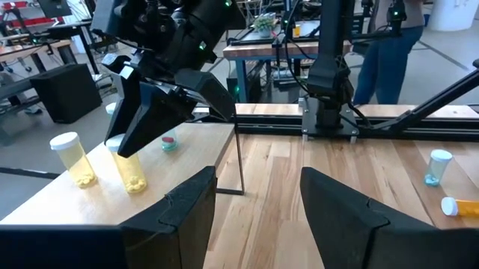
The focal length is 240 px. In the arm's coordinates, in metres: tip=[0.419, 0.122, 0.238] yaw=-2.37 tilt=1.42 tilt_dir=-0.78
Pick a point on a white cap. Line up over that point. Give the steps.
White cap: pixel (63, 141)
Going straight down, the gripper lands: below the image
Gap right in the image ≈ -0.206 m
Gap up in the image ≈ 0.135 m
Image right, in the arm's axes = (cos(yaw), sin(yaw)) = (cos(-2.37), sin(-2.37)) = (-0.717, -0.697)
Image up, in the arm's axes = (-sin(yaw), cos(yaw)) = (0.697, -0.717)
Move = gap right × image right + gap up × image up = -0.206 × (-0.717, -0.697) + 0.135 × (0.697, -0.717) = (0.242, 0.047) m
Goal = tip + move = (0.419, 0.122) + (0.242, 0.047) = (0.661, 0.169) m
Distance to move = √(0.242² + 0.047²) = 0.247 m
Lined up before the move (within 0.02 m)? 0.247 ≥ 0.02, so no
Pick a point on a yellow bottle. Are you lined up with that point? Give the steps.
Yellow bottle: pixel (456, 208)
Going straight down, the gripper lands: below the image
Gap right in the image ≈ 0.278 m
Gap up in the image ≈ 0.171 m
Image right, in the arm's axes = (cos(yaw), sin(yaw)) = (cos(-2.37), sin(-2.37)) = (-0.717, -0.697)
Image up, in the arm's axes = (-sin(yaw), cos(yaw)) = (0.697, -0.717)
Move = gap right × image right + gap up × image up = 0.278 × (-0.717, -0.697) + 0.171 × (0.697, -0.717) = (-0.080, -0.316) m
Goal = tip + move = (0.419, 0.122) + (-0.080, -0.316) = (0.339, -0.194) m
Distance to move = √((-0.080)² + (-0.316)²) = 0.326 m
Lined up (within 0.02 m)? 0.326 ≥ 0.02, so no
